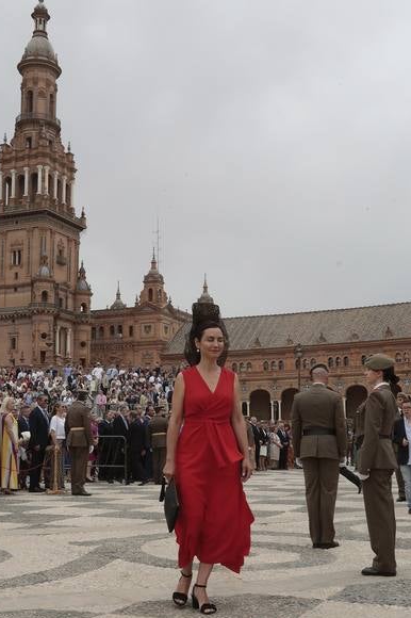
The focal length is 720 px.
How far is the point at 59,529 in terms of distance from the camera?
7576 millimetres

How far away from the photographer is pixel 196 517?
4228 millimetres

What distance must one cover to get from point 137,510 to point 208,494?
5720mm

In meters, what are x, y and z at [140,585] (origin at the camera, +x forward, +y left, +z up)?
(4.71, 0.44, -1.85)

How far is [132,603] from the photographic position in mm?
4157

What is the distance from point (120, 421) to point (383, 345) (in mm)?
63454

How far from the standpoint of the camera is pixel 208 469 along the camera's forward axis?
436 centimetres

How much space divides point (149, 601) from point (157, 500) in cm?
752

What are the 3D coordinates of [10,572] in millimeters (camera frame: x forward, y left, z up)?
(5056, 1395, -1886)

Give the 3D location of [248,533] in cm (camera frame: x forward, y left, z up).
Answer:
(437, -27, -139)

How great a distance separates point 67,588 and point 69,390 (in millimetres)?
34919

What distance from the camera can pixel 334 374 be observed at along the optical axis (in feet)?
260

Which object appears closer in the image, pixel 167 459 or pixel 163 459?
pixel 167 459

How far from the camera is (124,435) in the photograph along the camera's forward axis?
17.5 m

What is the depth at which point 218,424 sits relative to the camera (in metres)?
4.44

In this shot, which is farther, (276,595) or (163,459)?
(163,459)

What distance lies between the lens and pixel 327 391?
702cm

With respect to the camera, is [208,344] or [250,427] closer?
[208,344]

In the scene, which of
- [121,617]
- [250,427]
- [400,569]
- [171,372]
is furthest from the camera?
[171,372]

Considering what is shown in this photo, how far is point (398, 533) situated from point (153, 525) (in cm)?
270

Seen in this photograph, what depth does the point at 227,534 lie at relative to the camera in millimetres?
4219

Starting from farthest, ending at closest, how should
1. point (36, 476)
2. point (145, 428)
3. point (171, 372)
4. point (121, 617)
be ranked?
point (171, 372) > point (145, 428) > point (36, 476) > point (121, 617)

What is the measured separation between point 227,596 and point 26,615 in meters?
1.28
